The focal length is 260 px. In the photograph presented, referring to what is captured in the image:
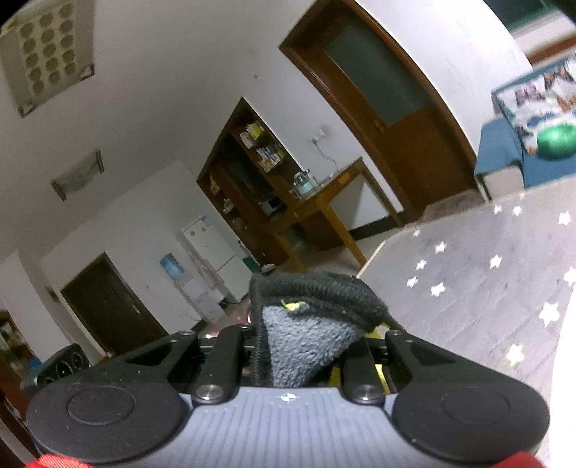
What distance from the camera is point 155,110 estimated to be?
278.0 centimetres

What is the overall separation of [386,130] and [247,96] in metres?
1.680

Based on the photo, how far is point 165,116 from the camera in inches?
120.44

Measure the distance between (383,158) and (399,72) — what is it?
2.829 ft

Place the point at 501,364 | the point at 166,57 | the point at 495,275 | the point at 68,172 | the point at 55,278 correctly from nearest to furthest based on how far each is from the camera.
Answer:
the point at 501,364 → the point at 495,275 → the point at 166,57 → the point at 68,172 → the point at 55,278

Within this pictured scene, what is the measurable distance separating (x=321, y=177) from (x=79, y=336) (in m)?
4.567

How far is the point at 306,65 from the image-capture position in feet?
6.896

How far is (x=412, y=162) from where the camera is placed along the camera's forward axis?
7.674ft

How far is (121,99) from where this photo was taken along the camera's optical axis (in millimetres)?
2152

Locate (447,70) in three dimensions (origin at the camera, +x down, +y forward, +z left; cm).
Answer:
(-131.5, 136.3, -118.1)

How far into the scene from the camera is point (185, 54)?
7.008 ft

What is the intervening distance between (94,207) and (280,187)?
323.8 centimetres

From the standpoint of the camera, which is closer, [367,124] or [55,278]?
[367,124]

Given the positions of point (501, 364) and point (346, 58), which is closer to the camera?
point (501, 364)

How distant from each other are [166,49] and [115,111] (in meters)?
0.918

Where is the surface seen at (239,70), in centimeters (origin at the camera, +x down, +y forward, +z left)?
(-212.1, 262.2, 54.8)

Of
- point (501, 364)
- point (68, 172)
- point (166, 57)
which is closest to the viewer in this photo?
point (501, 364)

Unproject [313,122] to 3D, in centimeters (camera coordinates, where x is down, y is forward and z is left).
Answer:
(-131.5, 253.7, -27.7)

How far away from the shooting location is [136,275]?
4287 millimetres

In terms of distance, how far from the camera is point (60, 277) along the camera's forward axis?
3543 mm

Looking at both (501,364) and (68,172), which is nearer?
(501,364)

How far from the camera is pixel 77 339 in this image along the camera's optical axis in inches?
128.33

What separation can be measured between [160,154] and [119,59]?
2.443m
